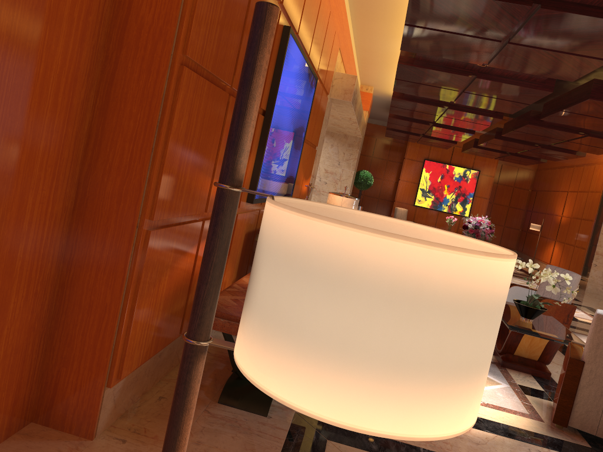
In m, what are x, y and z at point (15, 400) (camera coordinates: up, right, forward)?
(-0.89, -1.30, 2.37)

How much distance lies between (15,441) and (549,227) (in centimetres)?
1787

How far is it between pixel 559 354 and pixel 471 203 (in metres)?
12.9

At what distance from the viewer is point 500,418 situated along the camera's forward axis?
3.87 metres

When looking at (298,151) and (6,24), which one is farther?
(298,151)

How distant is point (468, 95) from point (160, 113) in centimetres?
718

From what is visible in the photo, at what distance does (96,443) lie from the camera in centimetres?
248

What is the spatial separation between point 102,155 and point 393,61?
957 cm

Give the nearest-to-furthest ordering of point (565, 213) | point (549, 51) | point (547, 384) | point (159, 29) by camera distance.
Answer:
point (159, 29) < point (547, 384) < point (549, 51) < point (565, 213)

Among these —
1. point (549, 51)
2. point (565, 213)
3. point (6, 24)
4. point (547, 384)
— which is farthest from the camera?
point (565, 213)

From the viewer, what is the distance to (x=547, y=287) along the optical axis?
5359 millimetres

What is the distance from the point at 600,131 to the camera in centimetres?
964

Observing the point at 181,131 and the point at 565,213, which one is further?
the point at 565,213

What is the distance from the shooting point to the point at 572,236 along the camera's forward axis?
15.3m

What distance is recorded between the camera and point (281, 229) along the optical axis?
1.80 feet

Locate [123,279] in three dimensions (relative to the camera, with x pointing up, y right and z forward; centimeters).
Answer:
(-35, -83, 245)

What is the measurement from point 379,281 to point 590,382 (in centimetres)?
405

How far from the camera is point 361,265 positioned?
49 centimetres

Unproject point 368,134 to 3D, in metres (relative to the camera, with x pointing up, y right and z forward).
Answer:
(2.89, 2.73, 21.30)

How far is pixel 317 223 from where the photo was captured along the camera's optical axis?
0.51m

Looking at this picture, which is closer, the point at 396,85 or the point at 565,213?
the point at 396,85

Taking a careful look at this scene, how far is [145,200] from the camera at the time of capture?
96.6 inches

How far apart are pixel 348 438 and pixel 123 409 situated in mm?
1291
